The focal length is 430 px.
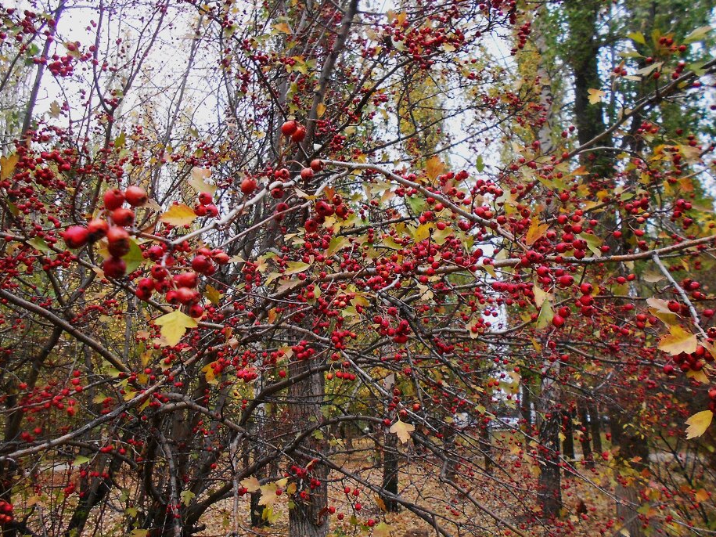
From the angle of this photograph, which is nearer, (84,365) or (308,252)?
(308,252)

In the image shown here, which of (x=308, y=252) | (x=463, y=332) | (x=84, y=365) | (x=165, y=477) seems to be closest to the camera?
(x=308, y=252)

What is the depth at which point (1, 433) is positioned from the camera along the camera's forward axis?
454cm

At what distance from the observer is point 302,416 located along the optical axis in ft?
13.5

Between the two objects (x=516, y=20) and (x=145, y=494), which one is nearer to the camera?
(x=145, y=494)

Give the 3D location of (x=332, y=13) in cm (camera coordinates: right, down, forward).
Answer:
(-27, -271, 455)

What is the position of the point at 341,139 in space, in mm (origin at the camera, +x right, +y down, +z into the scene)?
(-137, -1042, 3479)

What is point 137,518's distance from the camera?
3721 mm

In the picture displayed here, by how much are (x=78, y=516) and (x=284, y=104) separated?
3935mm

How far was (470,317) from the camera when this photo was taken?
9.74 ft

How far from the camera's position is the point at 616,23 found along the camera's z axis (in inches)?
353

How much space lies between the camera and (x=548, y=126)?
22.1ft

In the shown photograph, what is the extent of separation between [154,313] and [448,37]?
11.0 ft

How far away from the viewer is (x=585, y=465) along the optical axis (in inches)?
172

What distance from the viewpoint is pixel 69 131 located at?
3.79m

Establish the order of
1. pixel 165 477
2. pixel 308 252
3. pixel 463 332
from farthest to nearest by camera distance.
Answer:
pixel 165 477, pixel 463 332, pixel 308 252

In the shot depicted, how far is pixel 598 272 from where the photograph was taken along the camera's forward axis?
5.39 meters

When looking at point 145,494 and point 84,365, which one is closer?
point 145,494

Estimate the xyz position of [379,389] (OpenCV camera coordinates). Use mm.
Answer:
(93, 550, 1988)

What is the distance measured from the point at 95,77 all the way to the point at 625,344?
4697 millimetres

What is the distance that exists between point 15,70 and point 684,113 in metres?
11.2

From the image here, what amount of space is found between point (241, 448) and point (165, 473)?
27.4 inches

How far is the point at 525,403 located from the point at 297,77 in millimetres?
7842
